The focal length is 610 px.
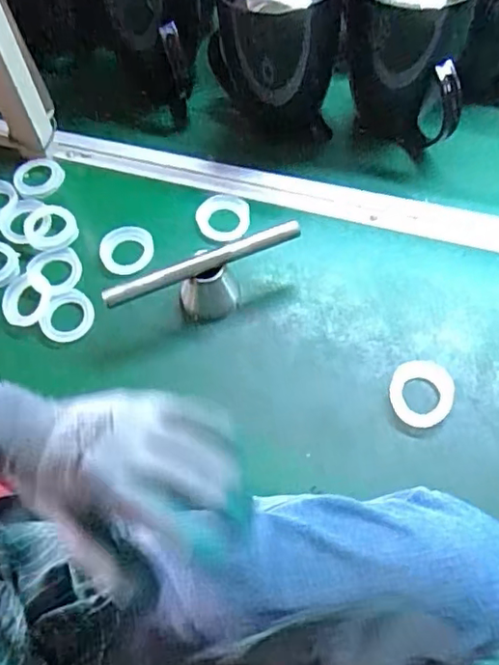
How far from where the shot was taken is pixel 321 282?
638mm

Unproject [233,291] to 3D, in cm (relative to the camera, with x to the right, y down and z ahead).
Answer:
(-1.7, -4.1, 61.5)

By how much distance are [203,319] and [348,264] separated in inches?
6.58

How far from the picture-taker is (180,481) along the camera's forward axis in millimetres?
359

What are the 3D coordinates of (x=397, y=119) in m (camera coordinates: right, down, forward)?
(0.182, -0.263, 0.752)

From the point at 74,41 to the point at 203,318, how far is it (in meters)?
0.450

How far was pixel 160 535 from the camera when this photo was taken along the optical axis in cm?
37.0

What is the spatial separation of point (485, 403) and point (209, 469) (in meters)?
0.311

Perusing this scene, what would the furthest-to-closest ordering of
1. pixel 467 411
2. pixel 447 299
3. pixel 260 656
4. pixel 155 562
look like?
pixel 447 299 > pixel 467 411 > pixel 155 562 > pixel 260 656

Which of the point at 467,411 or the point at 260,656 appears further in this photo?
the point at 467,411

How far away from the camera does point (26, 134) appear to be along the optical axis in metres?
0.736

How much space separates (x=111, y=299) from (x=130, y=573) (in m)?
0.265

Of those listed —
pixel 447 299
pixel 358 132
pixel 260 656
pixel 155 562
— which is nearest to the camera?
pixel 260 656

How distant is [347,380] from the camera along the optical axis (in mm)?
582

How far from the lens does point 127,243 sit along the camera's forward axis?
0.672m

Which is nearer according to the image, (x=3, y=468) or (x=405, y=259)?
(x=3, y=468)

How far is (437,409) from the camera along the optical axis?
22.14 inches

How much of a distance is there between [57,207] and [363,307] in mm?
362

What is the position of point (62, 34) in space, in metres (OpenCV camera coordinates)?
(-0.250, -0.398, 0.799)

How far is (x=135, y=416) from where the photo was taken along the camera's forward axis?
1.258 ft

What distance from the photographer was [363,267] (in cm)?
65.2

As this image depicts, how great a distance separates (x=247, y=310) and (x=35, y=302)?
0.227 metres

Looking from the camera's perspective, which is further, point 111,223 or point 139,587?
point 111,223
